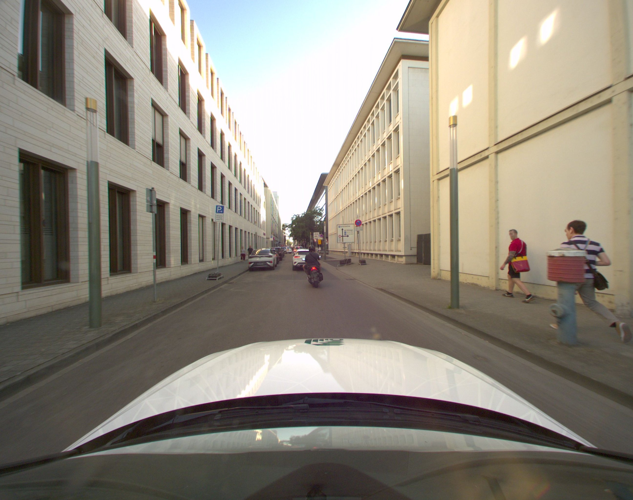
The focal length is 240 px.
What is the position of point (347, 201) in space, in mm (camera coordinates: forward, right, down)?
(35421, 3928, -6927)

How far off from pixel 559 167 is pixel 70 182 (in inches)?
483

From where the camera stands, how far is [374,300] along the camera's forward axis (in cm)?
706

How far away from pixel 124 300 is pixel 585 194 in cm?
1194

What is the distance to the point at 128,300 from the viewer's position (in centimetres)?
706

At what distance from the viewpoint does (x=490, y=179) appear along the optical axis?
23.7 feet

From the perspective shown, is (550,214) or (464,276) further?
(464,276)

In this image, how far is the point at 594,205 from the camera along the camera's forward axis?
484 centimetres

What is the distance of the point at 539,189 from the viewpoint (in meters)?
5.90

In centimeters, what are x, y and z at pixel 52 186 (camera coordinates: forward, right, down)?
(631, -715, -163)

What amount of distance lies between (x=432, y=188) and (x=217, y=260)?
15496 mm

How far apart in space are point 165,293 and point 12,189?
14.5 ft

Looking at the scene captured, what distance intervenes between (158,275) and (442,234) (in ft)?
39.4

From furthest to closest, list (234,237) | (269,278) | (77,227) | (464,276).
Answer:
(234,237)
(269,278)
(464,276)
(77,227)

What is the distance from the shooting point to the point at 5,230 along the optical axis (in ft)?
15.6

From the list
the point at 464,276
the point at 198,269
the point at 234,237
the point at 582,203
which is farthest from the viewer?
the point at 234,237

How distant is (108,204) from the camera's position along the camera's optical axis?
747cm

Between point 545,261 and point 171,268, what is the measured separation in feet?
42.9

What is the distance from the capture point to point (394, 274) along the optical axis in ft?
41.6

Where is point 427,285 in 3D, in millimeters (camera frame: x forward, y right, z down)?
(8673, 3890, 1321)

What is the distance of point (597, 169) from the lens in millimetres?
4802

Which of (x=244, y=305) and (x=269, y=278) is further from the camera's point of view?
(x=269, y=278)

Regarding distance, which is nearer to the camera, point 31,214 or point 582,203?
point 582,203
